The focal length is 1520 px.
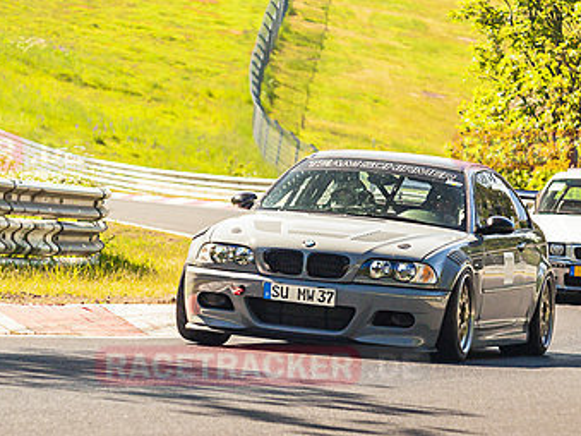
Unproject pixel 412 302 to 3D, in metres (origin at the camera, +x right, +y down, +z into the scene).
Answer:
(0.85, 0.60, 10.69)

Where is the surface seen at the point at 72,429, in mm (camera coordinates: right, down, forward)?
(-1070, 1040, 7466)

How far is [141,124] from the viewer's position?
57.4m

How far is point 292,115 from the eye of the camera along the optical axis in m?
66.1

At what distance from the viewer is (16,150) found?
144 ft

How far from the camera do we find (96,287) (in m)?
15.2

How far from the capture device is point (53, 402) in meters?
8.23

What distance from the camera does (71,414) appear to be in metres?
7.89

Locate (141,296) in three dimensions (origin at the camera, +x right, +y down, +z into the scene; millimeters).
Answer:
(-1451, 758, 14766)

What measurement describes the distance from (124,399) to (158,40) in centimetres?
6648

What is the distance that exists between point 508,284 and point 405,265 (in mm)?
1733

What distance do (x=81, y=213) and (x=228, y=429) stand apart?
32.5 feet

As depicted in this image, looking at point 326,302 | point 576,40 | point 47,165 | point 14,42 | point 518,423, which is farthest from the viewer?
point 14,42

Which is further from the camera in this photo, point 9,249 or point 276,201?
point 9,249

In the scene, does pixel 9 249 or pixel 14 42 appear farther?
pixel 14 42

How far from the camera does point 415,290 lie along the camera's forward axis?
10.7 meters

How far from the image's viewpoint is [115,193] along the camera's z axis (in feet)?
154

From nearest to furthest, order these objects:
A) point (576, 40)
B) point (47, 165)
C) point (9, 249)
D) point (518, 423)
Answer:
point (518, 423) < point (9, 249) < point (47, 165) < point (576, 40)

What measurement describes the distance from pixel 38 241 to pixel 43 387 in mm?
7887

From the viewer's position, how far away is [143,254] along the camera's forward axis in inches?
777

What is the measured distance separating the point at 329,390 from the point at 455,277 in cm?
177

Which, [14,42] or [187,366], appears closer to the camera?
[187,366]

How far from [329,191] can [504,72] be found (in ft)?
140
